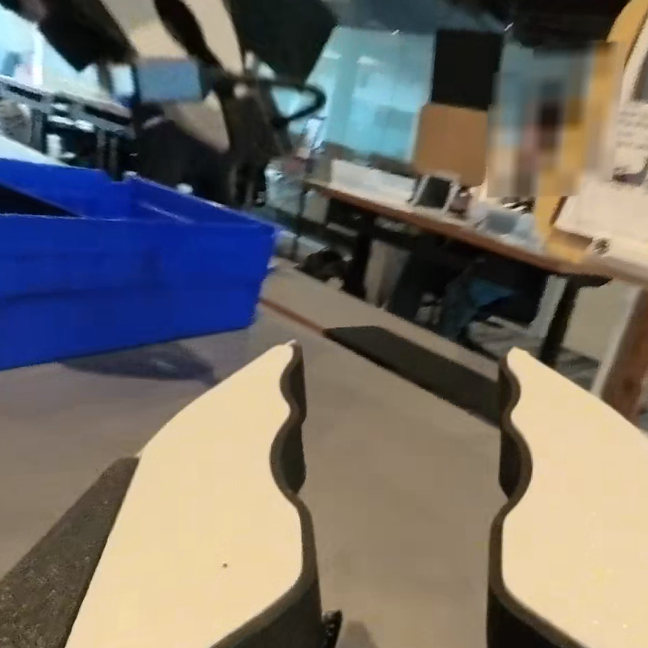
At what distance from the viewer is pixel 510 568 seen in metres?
0.07

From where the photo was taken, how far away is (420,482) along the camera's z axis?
0.36 meters

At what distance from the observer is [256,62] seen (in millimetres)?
2087

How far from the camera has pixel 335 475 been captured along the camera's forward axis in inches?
13.75

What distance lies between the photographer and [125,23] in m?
0.29

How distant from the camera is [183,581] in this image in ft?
0.23

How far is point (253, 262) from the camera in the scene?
0.55m

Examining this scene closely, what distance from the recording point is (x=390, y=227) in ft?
7.42

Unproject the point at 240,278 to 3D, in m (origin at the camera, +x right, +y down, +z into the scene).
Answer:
(-0.069, -0.036, 0.547)

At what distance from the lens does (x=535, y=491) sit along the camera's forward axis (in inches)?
3.10
